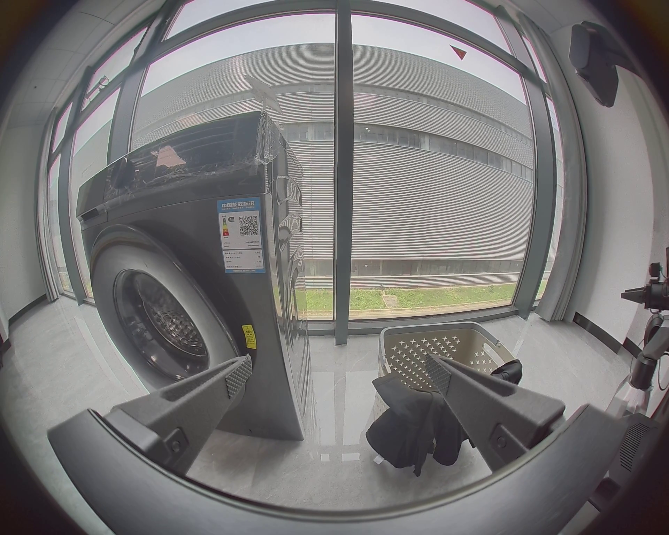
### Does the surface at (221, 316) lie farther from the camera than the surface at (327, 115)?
No.

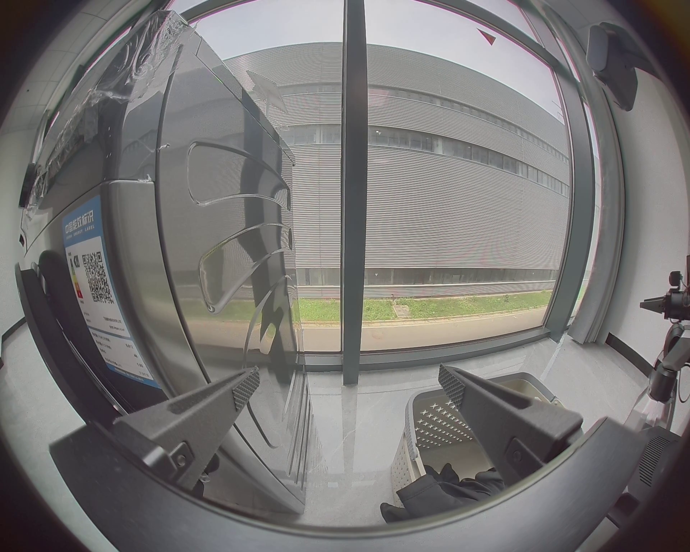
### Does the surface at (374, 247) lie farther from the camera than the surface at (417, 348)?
No.

